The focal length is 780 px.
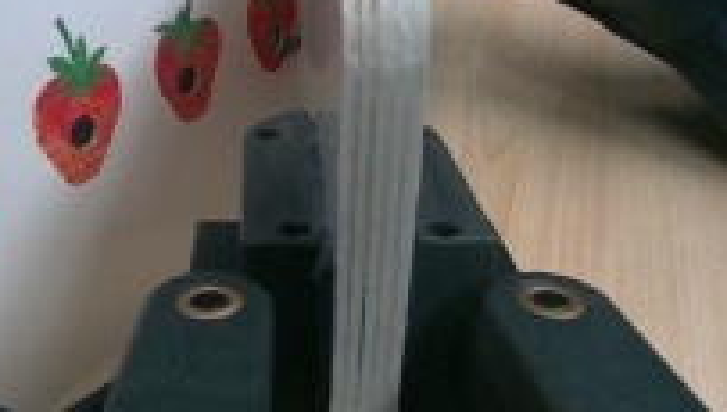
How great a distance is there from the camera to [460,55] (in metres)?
0.364

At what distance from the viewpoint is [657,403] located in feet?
0.207

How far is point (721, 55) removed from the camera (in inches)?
12.31

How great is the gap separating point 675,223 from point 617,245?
0.033 metres

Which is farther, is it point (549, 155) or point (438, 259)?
point (549, 155)

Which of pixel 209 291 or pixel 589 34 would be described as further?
pixel 589 34

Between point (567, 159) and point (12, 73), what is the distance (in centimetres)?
24.3

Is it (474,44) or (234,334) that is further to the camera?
(474,44)

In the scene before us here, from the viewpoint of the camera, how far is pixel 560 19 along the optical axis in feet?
1.363

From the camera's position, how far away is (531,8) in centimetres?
41.7

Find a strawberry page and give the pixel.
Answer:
(76, 109)

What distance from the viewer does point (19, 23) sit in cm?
12.5

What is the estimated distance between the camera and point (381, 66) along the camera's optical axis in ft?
0.201

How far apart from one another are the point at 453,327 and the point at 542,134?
0.265 metres

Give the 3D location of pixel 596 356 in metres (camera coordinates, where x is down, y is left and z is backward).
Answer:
(0.012, -0.019, -0.067)

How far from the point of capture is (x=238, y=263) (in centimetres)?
8.4

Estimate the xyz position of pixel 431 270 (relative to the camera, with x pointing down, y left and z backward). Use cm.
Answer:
(0.6, -0.6, -7.9)

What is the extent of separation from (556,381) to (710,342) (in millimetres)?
230
